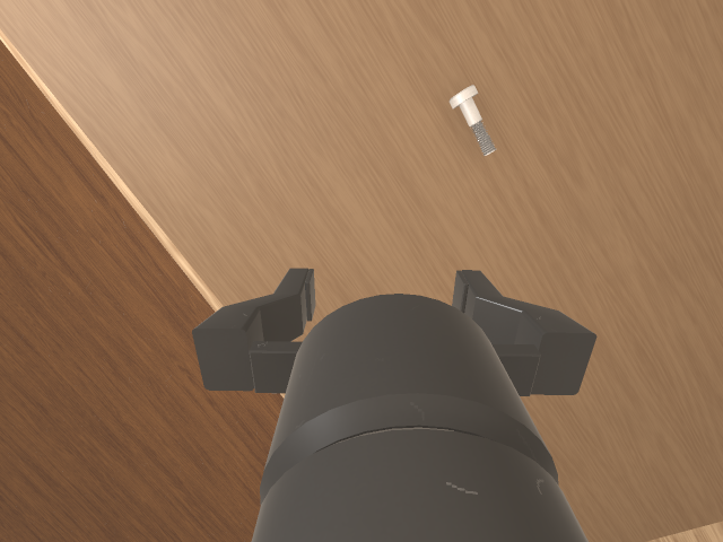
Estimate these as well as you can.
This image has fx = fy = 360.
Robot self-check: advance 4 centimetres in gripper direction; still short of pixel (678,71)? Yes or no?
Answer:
Yes.
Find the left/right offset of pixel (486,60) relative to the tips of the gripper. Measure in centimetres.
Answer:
The left/right displacement of pixel (486,60) relative to the tool tip is 5.8 centimetres right.
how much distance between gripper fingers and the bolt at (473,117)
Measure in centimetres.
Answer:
The distance separating the bolt at (473,117) from the fingertips is 11.1 centimetres.
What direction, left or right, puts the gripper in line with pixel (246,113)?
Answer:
To center on pixel (246,113), the arm must translate left.
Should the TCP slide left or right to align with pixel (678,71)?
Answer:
To line up with pixel (678,71), the gripper must shift right.
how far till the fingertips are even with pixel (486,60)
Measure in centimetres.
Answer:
The approach-axis offset between the TCP and pixel (486,60) is 8.0 centimetres.
